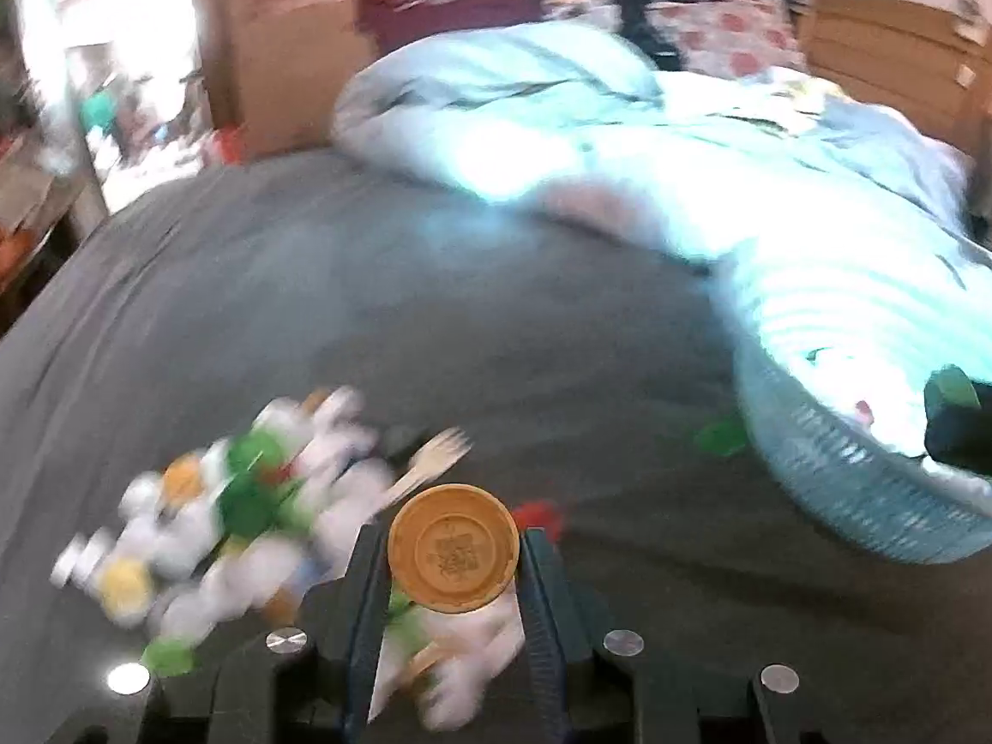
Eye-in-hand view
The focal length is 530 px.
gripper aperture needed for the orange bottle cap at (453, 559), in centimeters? roughly 2.9 centimeters
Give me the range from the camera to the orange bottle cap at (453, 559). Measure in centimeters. roughly 11.3 centimeters
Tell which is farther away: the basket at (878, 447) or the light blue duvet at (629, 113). the light blue duvet
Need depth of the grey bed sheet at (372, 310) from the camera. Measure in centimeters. roughly 51.5 centimeters
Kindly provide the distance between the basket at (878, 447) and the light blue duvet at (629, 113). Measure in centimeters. roughly 95.7 centimeters
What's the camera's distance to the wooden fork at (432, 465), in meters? roughly 0.340 meters
